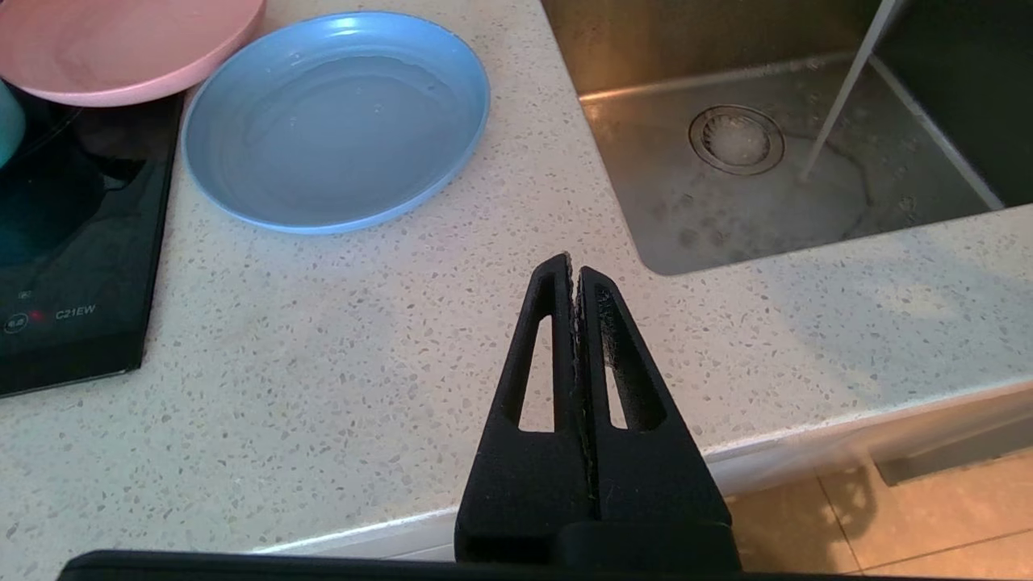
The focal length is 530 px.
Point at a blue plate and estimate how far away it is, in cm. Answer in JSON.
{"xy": [336, 117], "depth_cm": 38.4}
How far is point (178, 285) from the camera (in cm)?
33.1
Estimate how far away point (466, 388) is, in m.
0.29
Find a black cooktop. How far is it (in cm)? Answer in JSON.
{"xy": [72, 265], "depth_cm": 33.8}
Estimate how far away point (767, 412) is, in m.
0.27
